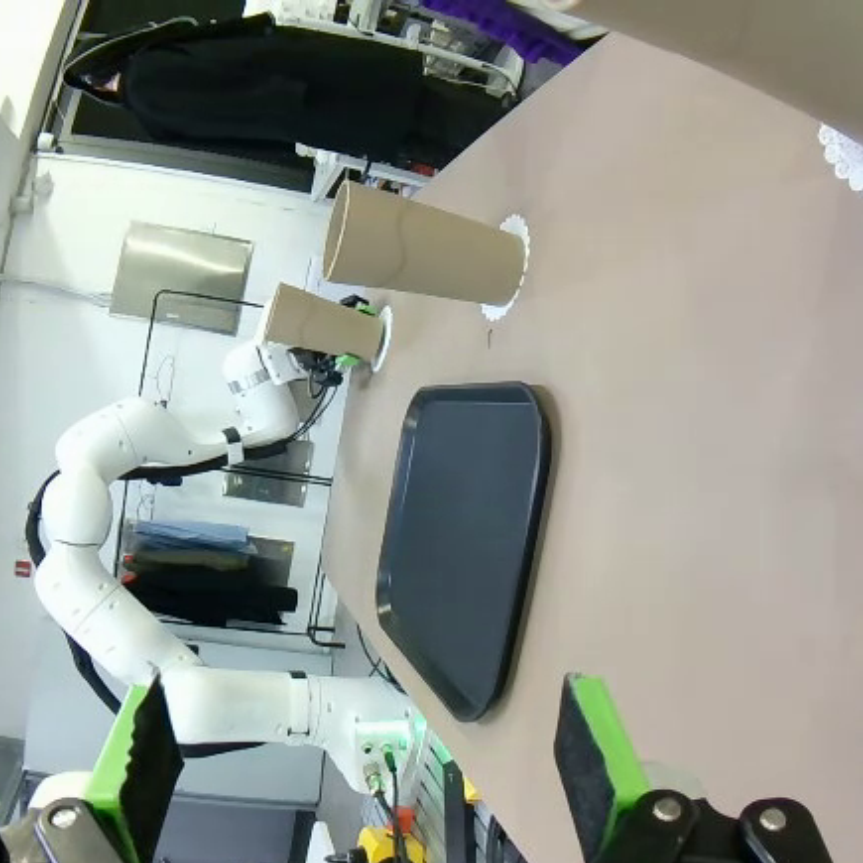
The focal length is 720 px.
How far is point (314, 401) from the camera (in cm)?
121.3
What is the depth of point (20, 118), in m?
3.550
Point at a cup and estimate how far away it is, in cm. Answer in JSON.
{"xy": [393, 243], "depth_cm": 53.9}
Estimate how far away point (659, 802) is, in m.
0.093
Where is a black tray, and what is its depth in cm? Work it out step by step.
Pixel: (473, 465)
Edges: (434, 688), (487, 385)
Span in pixels = √((487 − 434)² + (688 − 385)²) = 308 px
Actual span ≈ 26.1 cm
Distance from the camera = focal length × actual span ÷ span in pixels = 720 × 26.1 ÷ 308 = 61.0 cm
